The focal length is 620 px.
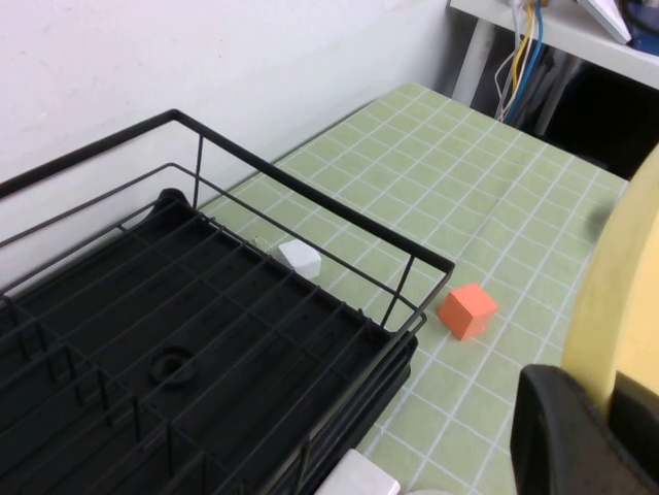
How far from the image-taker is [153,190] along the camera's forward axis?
2.085 feet

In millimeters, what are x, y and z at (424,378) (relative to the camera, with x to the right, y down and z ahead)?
(92, 114, 577)

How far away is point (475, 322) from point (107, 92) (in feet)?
1.286

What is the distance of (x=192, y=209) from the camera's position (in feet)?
2.108

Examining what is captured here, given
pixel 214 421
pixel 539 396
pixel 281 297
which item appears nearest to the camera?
pixel 539 396

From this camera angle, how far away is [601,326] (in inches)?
4.02

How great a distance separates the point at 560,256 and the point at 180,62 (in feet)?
1.530

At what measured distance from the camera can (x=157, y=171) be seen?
0.615 m

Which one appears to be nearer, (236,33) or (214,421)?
(214,421)

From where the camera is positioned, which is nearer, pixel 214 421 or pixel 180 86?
pixel 214 421

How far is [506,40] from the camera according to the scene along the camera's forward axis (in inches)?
41.87

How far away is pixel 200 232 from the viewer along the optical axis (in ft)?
2.087

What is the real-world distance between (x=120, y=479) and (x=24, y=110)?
273mm

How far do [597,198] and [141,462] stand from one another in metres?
0.662

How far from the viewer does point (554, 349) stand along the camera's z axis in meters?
0.624

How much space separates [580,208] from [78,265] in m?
0.603

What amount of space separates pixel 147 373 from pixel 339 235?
28.5 centimetres

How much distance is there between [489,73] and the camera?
3.634ft

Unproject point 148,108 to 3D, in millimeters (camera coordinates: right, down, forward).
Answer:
(-161, -135, 571)

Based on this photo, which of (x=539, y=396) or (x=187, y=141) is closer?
(x=539, y=396)

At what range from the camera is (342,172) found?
2.583 feet

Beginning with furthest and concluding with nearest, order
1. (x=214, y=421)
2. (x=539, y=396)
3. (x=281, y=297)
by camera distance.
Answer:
(x=281, y=297)
(x=214, y=421)
(x=539, y=396)

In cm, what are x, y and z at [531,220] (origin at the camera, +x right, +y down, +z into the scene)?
(25.5, -4.4, 77.1)
